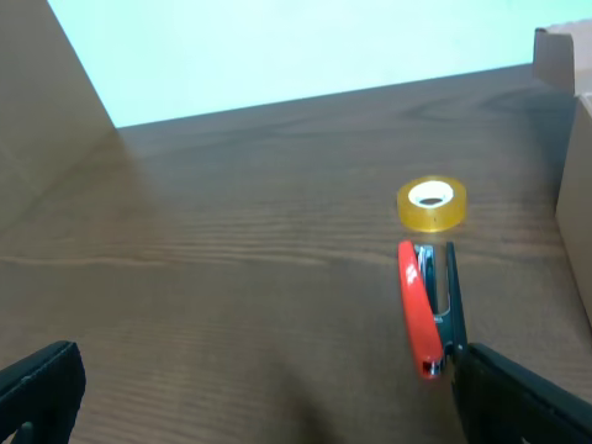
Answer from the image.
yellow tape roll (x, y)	(432, 204)
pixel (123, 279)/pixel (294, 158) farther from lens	pixel (294, 158)
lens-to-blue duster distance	not in this picture
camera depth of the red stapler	268 mm
